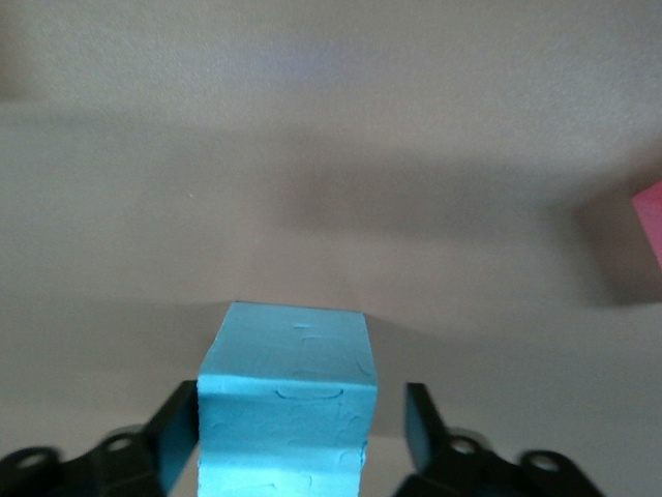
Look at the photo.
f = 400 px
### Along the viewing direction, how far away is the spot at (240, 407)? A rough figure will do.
14 cm, roughly.

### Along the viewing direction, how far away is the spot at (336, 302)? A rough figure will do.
19 cm, roughly.

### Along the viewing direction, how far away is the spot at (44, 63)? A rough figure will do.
16 cm, roughly.

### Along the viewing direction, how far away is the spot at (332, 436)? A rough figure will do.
14 cm, roughly.

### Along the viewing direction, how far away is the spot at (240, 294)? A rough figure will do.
19 cm, roughly.

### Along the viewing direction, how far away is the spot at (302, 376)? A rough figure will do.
14 cm, roughly.

